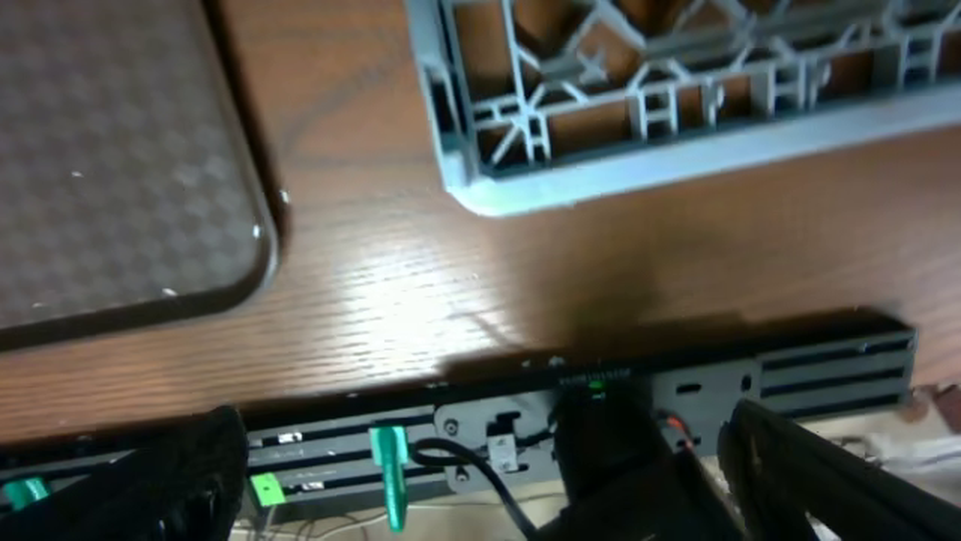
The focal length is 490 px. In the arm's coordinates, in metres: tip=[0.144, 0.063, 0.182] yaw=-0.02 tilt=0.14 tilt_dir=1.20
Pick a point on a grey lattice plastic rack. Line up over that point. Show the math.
Grey lattice plastic rack: at (756, 81)
Spot straight below the gripper: (462, 227)
Offset right in the image ≈ 0.155 m
Offset up in the image ≈ 0.081 m
Image right, in the arm's axes = (cos(yaw), sin(yaw)) = (cos(-0.02), sin(-0.02)) = (1.000, -0.020)
Image up, in the arm's axes = (-sin(yaw), cos(yaw)) = (0.020, 1.000)
Move = offset right * image right + offset up * image up = 0.155 * (1.000, -0.020) + 0.081 * (0.020, 1.000) = (0.157, 0.078) m
Goal = tip + move = (0.144, 0.063) + (0.157, 0.078) = (0.301, 0.141) m
Length of the move = sqrt(0.157^2 + 0.078^2) = 0.175 m
Lined up before the move (within 0.02 m)? 0.175 >= 0.02, so no
